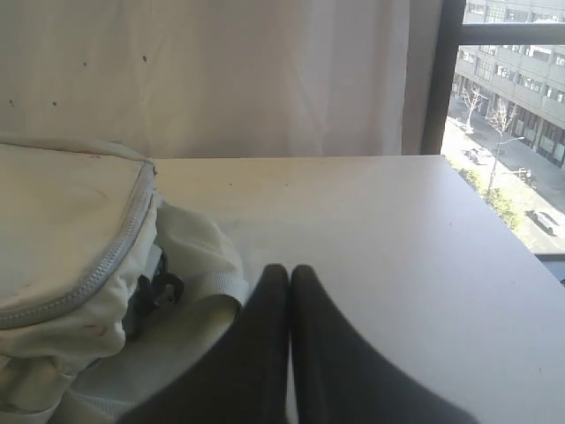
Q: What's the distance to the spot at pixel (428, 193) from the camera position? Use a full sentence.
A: The range from the camera to the spot at pixel (428, 193) is 63.8 centimeters.
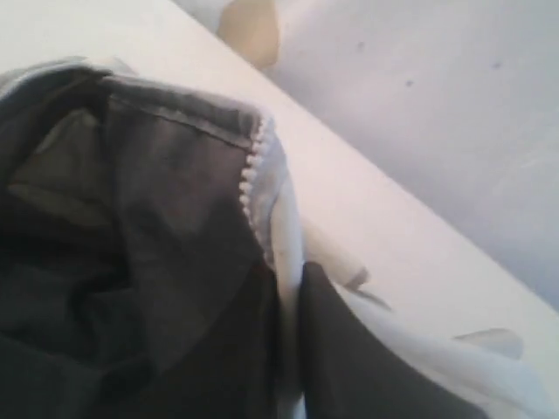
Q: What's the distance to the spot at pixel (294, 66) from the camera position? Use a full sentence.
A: The range from the camera to the spot at pixel (294, 66) is 57.3 centimeters.
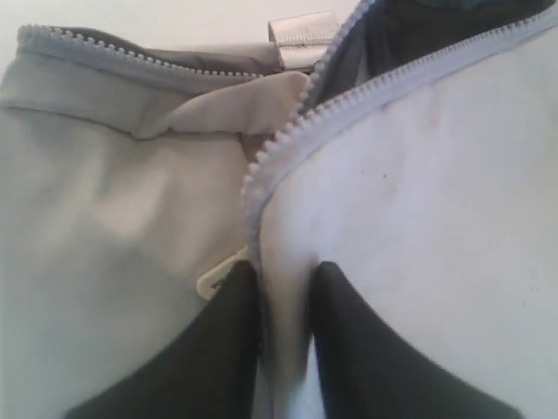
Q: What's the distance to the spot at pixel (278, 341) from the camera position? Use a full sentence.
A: The range from the camera to the spot at pixel (278, 341) is 11.2 centimeters.
